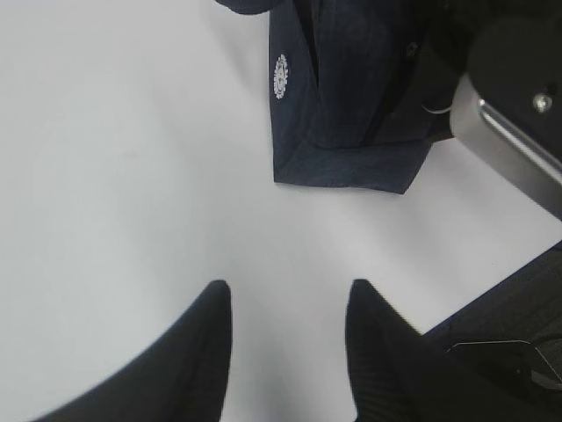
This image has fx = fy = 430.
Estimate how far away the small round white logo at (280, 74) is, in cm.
35.0
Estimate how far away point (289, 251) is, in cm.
38.0
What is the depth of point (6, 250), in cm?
37.3
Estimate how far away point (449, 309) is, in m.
0.367
